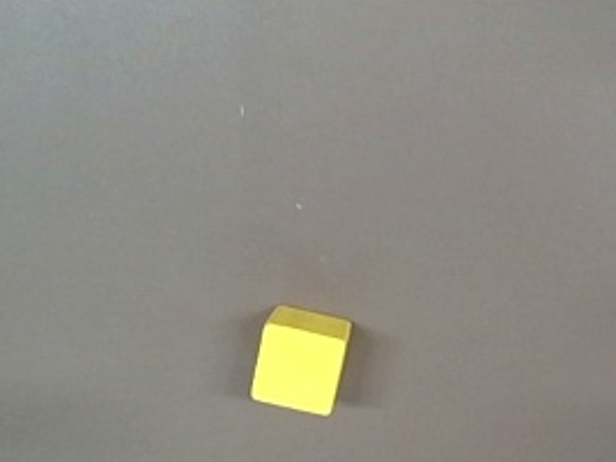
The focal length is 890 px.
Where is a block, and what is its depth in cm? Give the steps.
Pixel: (302, 345)
Edge pixels: (289, 409), (311, 310)
Span in pixels = √((311 - 289)² + (409 - 310)²) = 101 px
True span ≈ 6.3 cm
Depth = focal length · true span / span in pixels = 890 · 6.3 / 101 = 55.5 cm
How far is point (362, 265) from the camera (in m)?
0.57
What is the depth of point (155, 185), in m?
0.56
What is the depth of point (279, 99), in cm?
54.7
